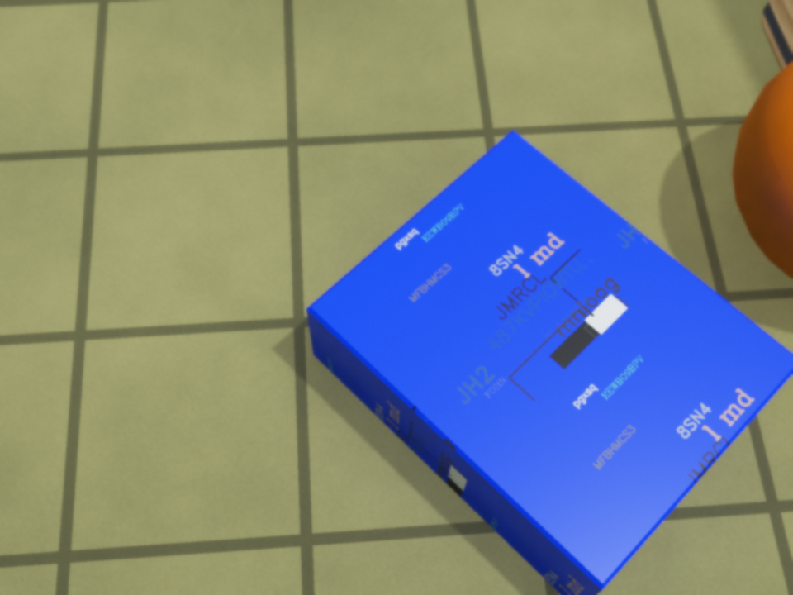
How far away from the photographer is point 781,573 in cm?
22.3

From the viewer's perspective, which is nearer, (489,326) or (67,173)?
(489,326)

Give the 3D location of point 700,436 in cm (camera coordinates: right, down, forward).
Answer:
(6.4, 2.9, 20.7)

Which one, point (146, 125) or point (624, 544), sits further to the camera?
point (146, 125)

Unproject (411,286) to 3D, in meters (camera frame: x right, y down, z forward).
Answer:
(0.003, -0.003, 0.221)

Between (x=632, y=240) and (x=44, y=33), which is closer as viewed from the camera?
(x=632, y=240)

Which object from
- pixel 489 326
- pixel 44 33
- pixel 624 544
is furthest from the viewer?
pixel 44 33

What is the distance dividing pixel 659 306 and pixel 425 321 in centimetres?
5.3

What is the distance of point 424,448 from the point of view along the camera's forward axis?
22.3 cm

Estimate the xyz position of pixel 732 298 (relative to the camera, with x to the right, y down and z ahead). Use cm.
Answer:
(8.7, 0.0, 25.3)

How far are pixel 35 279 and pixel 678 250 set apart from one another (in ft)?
0.550

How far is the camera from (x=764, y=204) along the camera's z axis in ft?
0.744

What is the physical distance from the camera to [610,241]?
22.7 centimetres

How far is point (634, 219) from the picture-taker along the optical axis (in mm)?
263

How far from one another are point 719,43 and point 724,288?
0.081 metres

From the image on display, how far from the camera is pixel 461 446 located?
20.5 cm

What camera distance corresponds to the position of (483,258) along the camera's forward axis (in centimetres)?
22.4

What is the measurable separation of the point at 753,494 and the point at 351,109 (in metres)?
0.146

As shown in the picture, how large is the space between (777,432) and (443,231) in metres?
0.095

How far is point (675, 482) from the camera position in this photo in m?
0.202

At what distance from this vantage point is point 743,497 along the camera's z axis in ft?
0.757

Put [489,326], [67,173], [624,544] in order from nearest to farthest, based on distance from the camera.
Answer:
1. [624,544]
2. [489,326]
3. [67,173]
